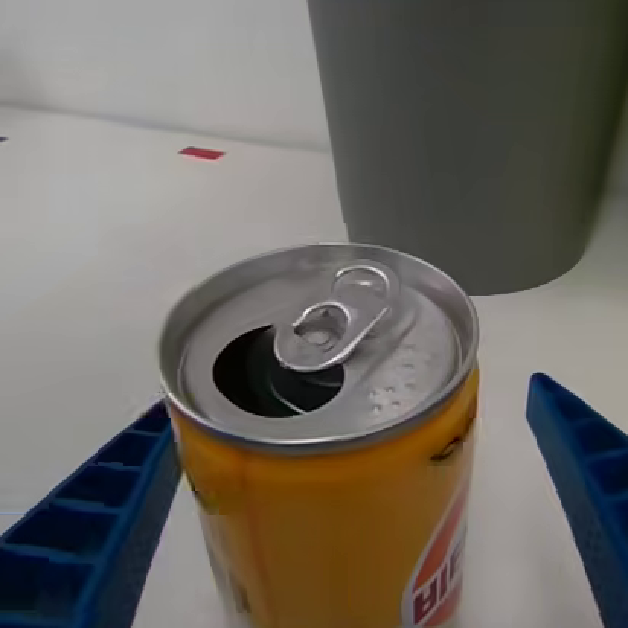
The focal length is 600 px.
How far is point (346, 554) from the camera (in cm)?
8.5
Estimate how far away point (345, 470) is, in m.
0.078
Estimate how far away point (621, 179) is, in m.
0.434
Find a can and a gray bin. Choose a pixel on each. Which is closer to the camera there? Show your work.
Can: at (330, 458), depth ~ 7.6 cm
Gray bin: at (479, 32), depth ~ 25.8 cm
Compare the depths: 7.6 < 25.8
Closer to the camera: can
